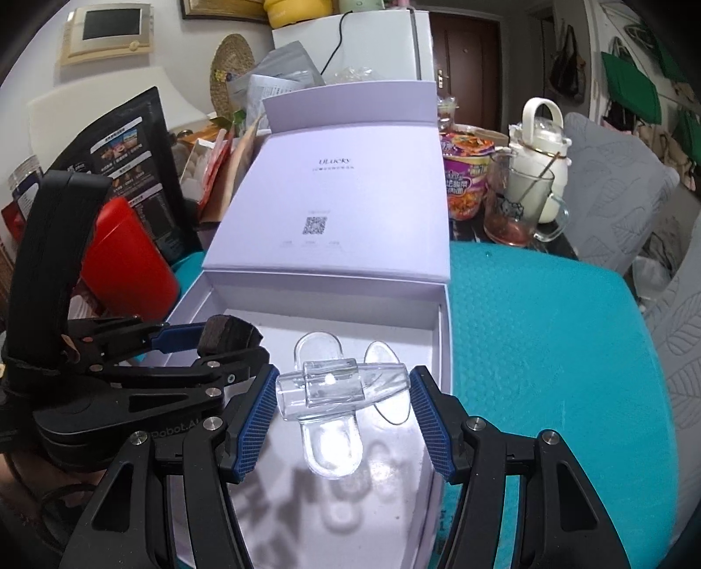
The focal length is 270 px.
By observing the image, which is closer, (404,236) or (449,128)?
(404,236)

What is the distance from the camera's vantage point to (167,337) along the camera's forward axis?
0.490 ft

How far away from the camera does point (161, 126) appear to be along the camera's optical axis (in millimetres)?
228

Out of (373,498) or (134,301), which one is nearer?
(373,498)

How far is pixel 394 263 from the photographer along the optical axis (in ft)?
0.641

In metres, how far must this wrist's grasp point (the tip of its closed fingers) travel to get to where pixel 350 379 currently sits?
0.020

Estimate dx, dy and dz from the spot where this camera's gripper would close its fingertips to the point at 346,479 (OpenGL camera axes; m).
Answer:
(0.000, -0.083, -0.020)

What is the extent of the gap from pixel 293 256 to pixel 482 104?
382.5cm

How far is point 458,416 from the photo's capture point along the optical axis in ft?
0.262

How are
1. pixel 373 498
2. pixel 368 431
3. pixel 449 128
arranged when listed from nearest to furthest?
1. pixel 373 498
2. pixel 368 431
3. pixel 449 128

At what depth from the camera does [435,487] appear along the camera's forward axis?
0.106 meters

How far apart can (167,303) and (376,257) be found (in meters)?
0.253

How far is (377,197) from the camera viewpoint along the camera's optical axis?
0.737 feet

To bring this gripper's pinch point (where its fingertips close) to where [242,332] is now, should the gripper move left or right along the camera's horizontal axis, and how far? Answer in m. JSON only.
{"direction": "left", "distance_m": 0.066}

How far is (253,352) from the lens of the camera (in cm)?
15.5

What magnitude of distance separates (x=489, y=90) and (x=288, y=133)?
3.686m

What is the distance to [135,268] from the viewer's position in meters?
0.230

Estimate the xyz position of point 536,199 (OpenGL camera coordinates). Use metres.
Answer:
(0.224, 0.116, -0.240)

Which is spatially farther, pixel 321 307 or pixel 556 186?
pixel 556 186

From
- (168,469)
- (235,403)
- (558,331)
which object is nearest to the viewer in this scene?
(168,469)

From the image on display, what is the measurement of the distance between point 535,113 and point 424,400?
0.415 meters

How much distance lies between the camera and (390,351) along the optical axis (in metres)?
0.212

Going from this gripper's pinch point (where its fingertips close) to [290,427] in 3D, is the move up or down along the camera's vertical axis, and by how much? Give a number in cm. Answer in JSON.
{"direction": "down", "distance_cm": 5.8}

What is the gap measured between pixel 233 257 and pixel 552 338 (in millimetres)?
302

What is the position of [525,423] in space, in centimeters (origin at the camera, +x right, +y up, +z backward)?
(13.4, -9.3, -15.2)

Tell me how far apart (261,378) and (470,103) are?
3895mm

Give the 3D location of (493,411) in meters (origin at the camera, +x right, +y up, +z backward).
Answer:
(0.110, -0.083, -0.165)
